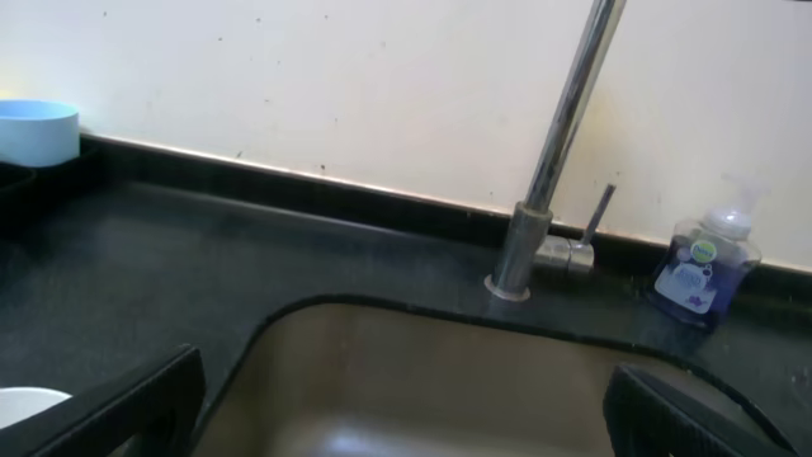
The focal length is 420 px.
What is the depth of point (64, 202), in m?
0.433
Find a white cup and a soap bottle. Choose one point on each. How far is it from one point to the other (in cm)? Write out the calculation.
White cup: at (23, 400), depth ≈ 23.6 cm
Soap bottle: at (712, 258), depth ≈ 43.4 cm
Difference across the image ≈ 54.6 cm
Depth difference = 43.4 − 23.6 = 19.8 cm
Distance = √(difference across the image² + depth difference²) = √(54.6² + 19.8²) = 58.1 cm
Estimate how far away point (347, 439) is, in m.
0.426
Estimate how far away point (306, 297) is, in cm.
37.0
